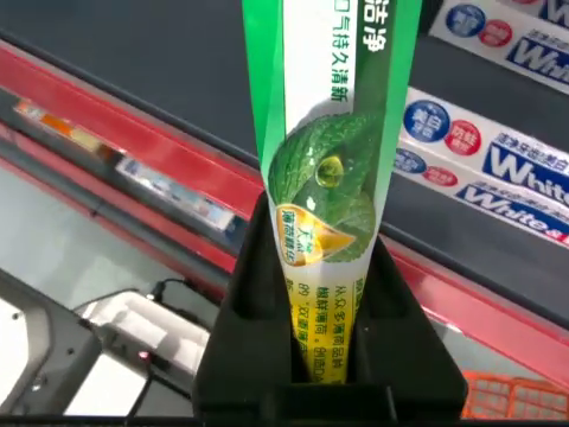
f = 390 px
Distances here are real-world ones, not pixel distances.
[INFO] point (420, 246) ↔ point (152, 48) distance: 246 mm
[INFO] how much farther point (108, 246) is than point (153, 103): 843 mm
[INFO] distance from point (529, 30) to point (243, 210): 219 mm
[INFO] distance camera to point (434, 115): 219 mm
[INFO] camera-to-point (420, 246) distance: 243 mm
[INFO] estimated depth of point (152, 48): 300 mm
